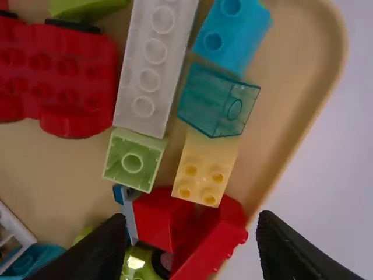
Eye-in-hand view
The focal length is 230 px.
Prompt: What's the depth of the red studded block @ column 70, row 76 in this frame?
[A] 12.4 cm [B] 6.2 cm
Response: A

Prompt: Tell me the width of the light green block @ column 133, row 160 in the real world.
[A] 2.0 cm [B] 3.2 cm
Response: B

